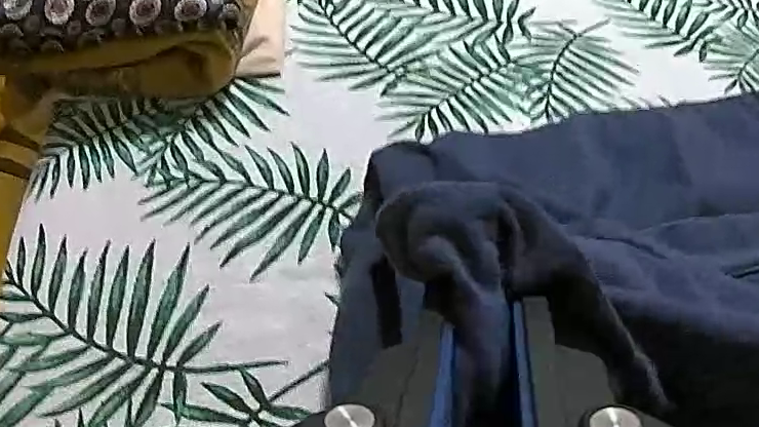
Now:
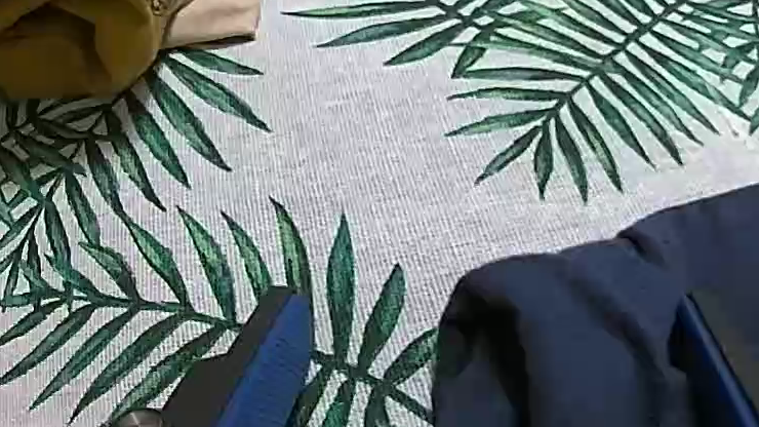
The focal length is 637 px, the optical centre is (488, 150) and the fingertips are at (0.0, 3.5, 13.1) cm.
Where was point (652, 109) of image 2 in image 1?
[479, 112]
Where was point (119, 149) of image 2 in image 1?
[211, 121]
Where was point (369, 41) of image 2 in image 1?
[340, 79]
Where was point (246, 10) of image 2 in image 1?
[276, 60]
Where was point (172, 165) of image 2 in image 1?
[241, 128]
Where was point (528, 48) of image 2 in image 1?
[420, 84]
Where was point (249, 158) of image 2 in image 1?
[279, 126]
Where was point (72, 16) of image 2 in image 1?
[192, 53]
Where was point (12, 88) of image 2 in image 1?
[145, 89]
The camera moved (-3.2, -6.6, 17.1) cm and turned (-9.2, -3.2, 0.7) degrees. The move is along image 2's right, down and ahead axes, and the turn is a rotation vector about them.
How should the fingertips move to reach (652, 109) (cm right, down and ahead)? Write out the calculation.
In image 1: (479, 112)
Lens distortion: small
Corrected for the turn = (479, 112) rotated by (9.2, 3.2, -0.7) degrees = (514, 7)
Parallax in x = 514 - 652 = -138 px
Pixels from centre = 514 - 488 = 26 px
Depth = (focal length * move right - pixels from centre * move ahead) / parallax = (637 * (-3.2) - 26 * 17.1) / (-138) = (-2038.4 - 444.6) / (-138) = -2483 / (-138) = 18.0 cm
Right of the camera: about 4.8 cm
Down from the camera: about -1.2 cm
Offset = (right, down, depth) - fingertips = (4.8, -1.2, 18.0) - (0.0, 3.5, 13.1) = (4.8, -4.7, 4.9) cm
Would closing now pinch that exact spot? no
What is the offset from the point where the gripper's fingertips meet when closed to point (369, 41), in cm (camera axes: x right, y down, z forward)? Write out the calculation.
In image 1: (340, 79)
Lens distortion: small
Corrected for the turn = (340, 79) rotated by (9.2, 3.2, -0.7) degrees = (372, -24)
Parallax in y = -24 - 41 = -65 px
Pixels from centre = -24 - 150 = -174 px
Depth = (focal length * move down - pixels from centre * move ahead) / parallax = (637 * (-6.6) - (-174) * 17.1) / (-65) = (-4204.2 - (-2975.4)) / (-65) = -1228.8 / (-65) = 18.9 cm
Right of the camera = (x - centre x) * depth / focal length = (369 - 488) * 18.9 / 637 = -3.5 cm
Down from the camera = (y - centre y) * depth / focal length = (41 - 150) * 18.9 / 637 = -3.2 cm
Offset = (right, down, depth) - fingertips = (-3.5, -3.2, 18.9) - (0.0, 3.5, 13.1) = (-3.5, -6.7, 5.8) cm
Would closing now pinch that exact spot? no
